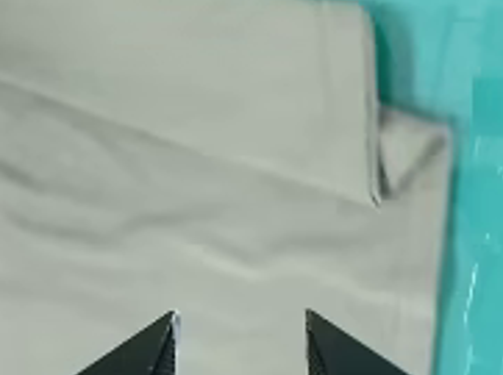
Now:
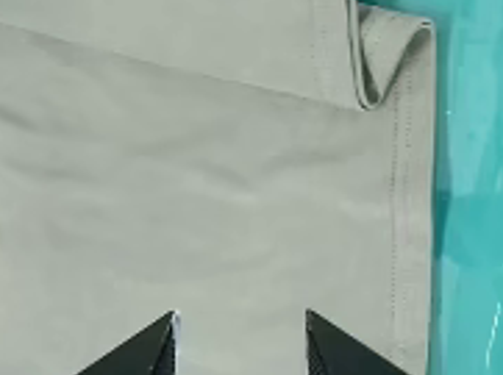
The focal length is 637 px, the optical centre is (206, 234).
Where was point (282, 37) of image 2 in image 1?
[297, 125]
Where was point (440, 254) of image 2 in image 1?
[441, 344]
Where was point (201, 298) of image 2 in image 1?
[203, 365]
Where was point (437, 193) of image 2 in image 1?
[442, 289]
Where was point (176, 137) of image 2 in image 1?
[184, 209]
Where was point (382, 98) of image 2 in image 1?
[394, 195]
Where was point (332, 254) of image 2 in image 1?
hidden
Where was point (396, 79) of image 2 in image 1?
[409, 179]
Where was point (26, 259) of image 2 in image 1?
[23, 313]
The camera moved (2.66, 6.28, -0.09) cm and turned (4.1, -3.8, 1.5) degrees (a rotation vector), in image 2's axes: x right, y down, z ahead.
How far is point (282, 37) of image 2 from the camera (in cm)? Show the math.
Same point in image 1: (297, 125)
Lens distortion: small
Corrected for the turn = (297, 125) rotated by (-4.1, 3.8, -1.5) degrees = (337, 168)
Disparity in y = 168 - 37 = 131 px
Pixels from centre = 168 - 234 = -66 px
Depth = (focal length * move down - pixels from centre * move ahead) / disparity = (637 * 6.28 - (-66) * (-0.09)) / 131 = (4000.36 - 5.94) / 131 = 3994.42 / 131 = 30.5 cm
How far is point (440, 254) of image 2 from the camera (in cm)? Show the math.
Same point in image 1: (441, 344)
Lens distortion: small
Corrected for the turn = (441, 344) rotated by (-4.1, 3.8, -1.5) degrees = (498, 388)
Disparity in y = 388 - 254 = 134 px
Pixels from centre = 388 - 234 = 154 px
Depth = (focal length * move down - pixels from centre * move ahead) / disparity = (637 * 6.28 - 154 * (-0.09)) / 134 = (4000.36 - (-13.86)) / 134 = 4014.22 / 134 = 30.0 cm
